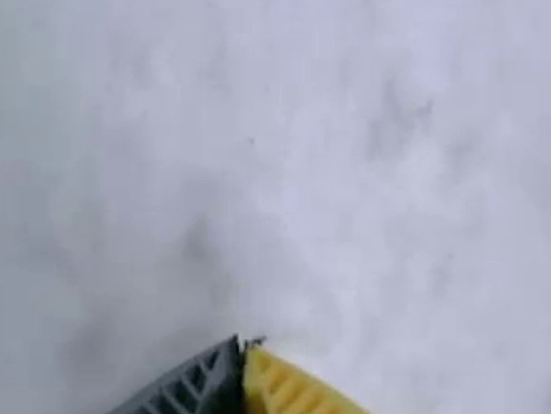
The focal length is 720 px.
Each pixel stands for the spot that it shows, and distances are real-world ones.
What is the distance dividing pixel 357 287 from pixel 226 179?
0.103ft

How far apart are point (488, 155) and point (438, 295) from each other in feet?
0.088

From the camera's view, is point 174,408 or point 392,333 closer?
point 174,408

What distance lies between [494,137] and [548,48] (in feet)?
0.058

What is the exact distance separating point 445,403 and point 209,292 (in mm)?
48

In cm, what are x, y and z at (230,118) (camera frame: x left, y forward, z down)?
(0.8, 13.4, -1.6)

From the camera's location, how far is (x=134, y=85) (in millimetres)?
136

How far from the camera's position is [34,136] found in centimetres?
13.8

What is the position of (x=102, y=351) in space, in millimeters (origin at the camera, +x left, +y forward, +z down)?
(33, 138, 28)

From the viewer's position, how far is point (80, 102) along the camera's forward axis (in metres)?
0.137

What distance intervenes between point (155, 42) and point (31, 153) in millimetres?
32

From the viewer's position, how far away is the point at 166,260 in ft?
0.446

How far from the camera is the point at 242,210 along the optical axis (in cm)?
13.5

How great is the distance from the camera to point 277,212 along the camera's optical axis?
0.440 ft

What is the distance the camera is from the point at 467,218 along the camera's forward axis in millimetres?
131

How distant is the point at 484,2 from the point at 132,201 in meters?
0.073

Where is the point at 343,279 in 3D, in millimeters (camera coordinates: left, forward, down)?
(-13, 134, 13)

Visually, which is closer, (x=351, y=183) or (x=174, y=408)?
(x=174, y=408)

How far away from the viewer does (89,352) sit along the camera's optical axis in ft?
0.453

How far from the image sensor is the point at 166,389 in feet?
0.371
